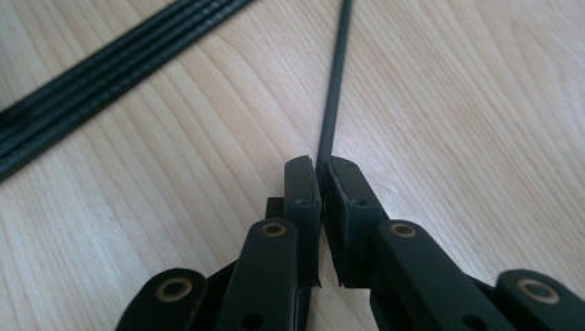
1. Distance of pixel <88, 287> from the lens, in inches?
4.2 inches, roughly.
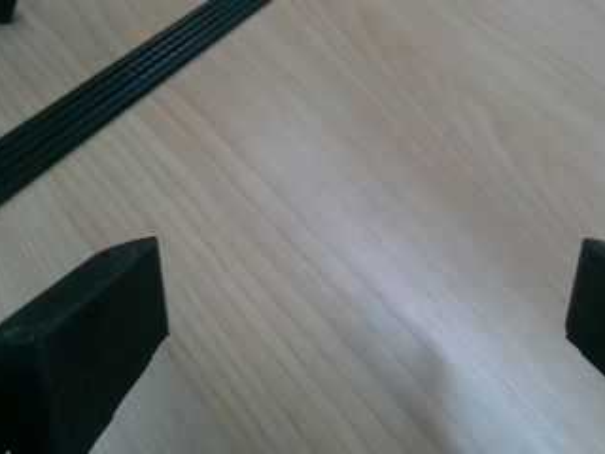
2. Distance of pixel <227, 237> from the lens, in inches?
7.0 inches, roughly.
